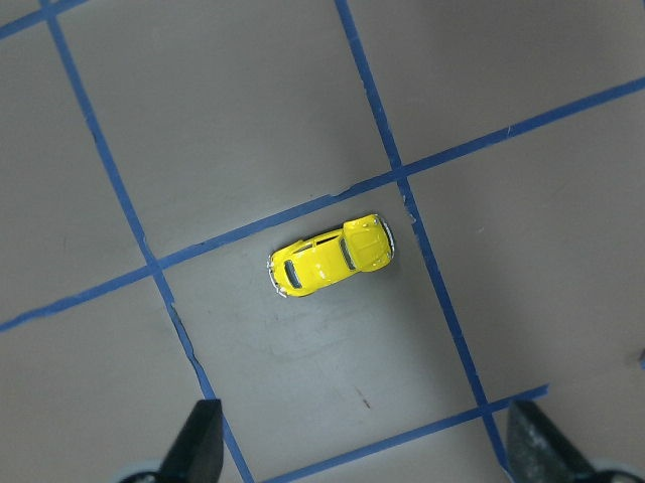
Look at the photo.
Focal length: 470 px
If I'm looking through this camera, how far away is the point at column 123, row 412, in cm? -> Approximately 42.9 cm.
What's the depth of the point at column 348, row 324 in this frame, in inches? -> It's about 16.2 in away.
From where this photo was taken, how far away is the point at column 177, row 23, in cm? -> Somewhere near 37.4 cm.
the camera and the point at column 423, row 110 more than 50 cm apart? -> No.
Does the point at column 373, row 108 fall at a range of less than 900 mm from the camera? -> Yes.
